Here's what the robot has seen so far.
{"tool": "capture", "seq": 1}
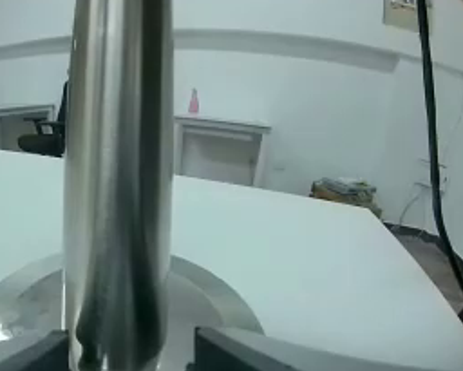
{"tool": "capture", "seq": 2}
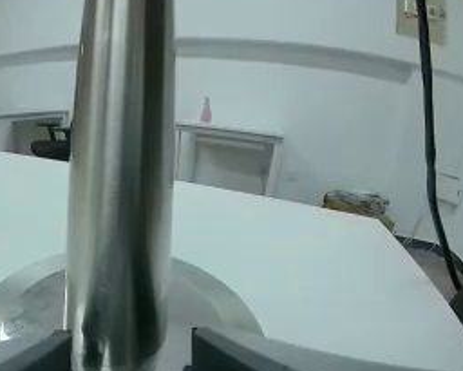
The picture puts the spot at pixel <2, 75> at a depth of 2.5 m.
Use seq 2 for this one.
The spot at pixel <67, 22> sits 2.3 m from the camera.
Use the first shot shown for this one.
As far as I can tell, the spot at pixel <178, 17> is 2.2 m from the camera.
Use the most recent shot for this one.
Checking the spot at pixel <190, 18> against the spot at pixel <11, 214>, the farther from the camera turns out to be the spot at pixel <190, 18>.
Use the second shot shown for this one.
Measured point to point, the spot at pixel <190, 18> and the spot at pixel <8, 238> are 2.5 m apart.
